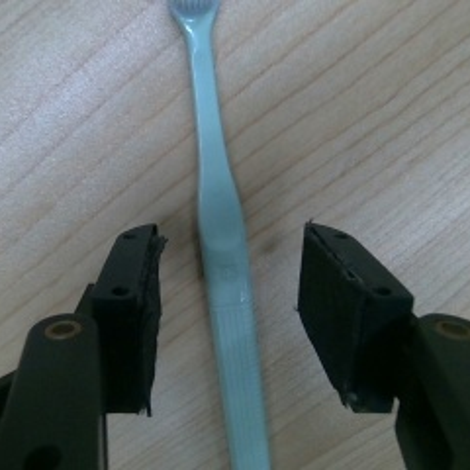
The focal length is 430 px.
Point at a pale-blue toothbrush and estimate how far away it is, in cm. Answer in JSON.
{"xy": [222, 243], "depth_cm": 11.7}
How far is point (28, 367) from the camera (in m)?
0.061
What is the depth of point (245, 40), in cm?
10.9
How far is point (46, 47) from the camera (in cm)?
10.7
